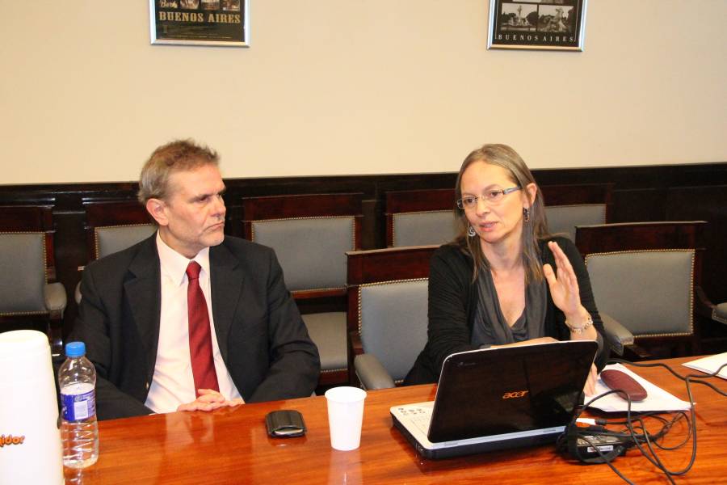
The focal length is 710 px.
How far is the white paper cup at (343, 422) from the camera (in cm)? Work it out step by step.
Endpoints: (345, 386), (345, 451)
True span ≈ 14.0 cm
Span in pixels = 451 - 386 = 65 px
Depth = focal length · true span / span in pixels = 710 · 14.0 / 65 = 152.9 cm
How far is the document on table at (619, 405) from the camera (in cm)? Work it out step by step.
Endpoints: (606, 365), (687, 410)
True span ≈ 23.1 cm
Span in pixels = √((687 - 606)² + (410 - 365)²) = 93 px
Depth = focal length · true span / span in pixels = 710 · 23.1 / 93 = 176.4 cm
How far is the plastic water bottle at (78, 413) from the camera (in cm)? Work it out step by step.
Endpoints: (75, 341), (81, 469)
True span ≈ 26.0 cm
Span in pixels = √((81 - 75)² + (469 - 341)²) = 128 px
Depth = focal length · true span / span in pixels = 710 · 26.0 / 128 = 144.2 cm
